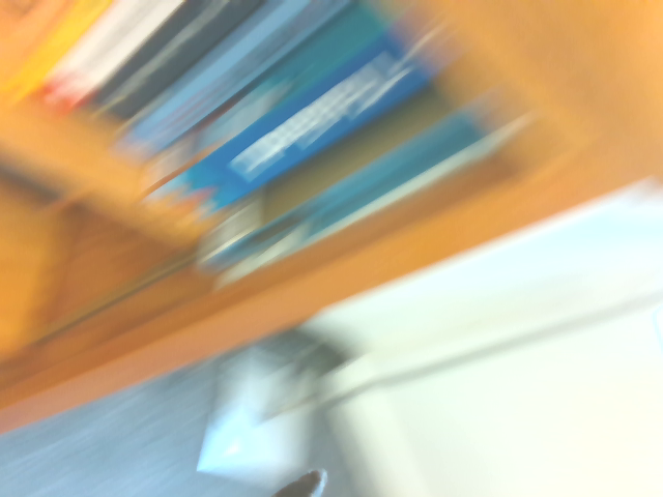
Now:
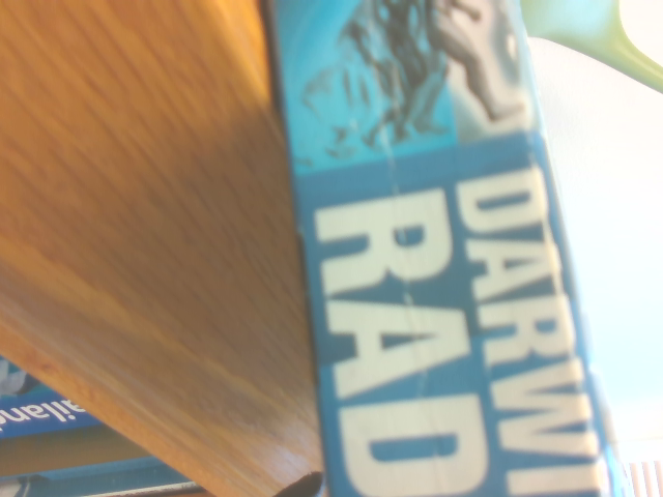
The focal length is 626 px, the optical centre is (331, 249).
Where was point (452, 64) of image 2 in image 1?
out of view
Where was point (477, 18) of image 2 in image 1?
out of view
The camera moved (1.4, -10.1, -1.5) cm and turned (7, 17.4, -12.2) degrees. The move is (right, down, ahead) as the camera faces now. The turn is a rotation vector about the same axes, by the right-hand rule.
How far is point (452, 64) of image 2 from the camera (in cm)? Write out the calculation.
Same point in image 1: out of view, so can't triangulate
Depth ≈ 6.7 cm
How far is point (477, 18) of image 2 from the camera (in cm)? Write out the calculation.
Same point in image 1: out of view, so can't triangulate
Depth ≈ 6.8 cm
